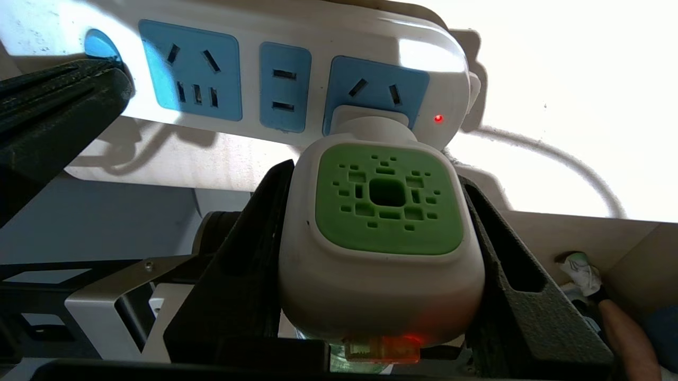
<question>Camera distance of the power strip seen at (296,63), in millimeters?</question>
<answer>129</answer>
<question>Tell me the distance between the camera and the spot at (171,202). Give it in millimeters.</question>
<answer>1129</answer>
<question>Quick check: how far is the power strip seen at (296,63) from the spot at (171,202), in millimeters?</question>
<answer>1138</answer>
